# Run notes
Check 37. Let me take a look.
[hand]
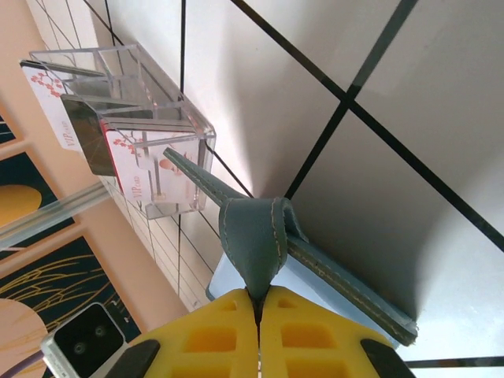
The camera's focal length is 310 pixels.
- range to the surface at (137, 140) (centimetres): 18.9
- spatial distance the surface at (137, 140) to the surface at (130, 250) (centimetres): 71.9
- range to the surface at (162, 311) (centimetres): 77.5
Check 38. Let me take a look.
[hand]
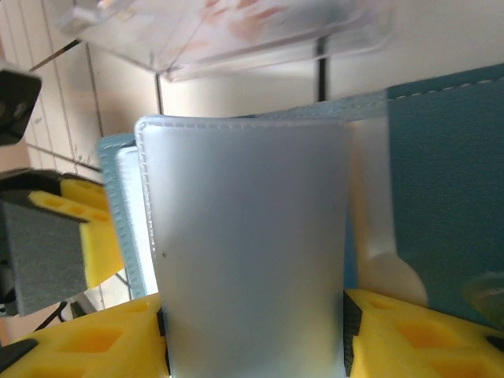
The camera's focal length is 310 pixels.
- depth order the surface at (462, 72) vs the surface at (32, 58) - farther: surface at (32, 58)
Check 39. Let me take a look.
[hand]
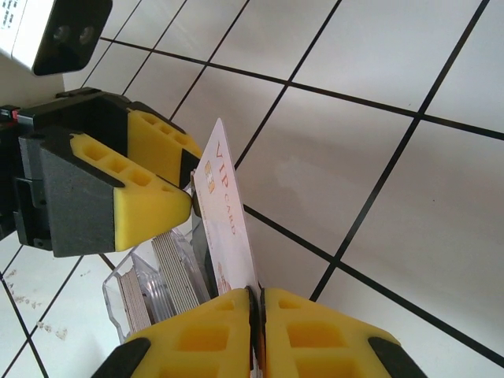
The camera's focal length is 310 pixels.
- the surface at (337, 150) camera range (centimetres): 20.1
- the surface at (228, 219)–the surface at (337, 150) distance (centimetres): 12.3
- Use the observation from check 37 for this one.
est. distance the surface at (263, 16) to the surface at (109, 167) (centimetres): 18.4
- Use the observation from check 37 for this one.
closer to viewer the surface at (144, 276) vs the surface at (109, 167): surface at (109, 167)
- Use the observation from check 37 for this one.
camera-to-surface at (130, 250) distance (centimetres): 83.4
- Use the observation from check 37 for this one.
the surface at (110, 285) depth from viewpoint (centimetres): 78.5
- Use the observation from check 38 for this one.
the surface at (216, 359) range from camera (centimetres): 7.6
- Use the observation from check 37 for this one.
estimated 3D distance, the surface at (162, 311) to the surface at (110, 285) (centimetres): 14.8
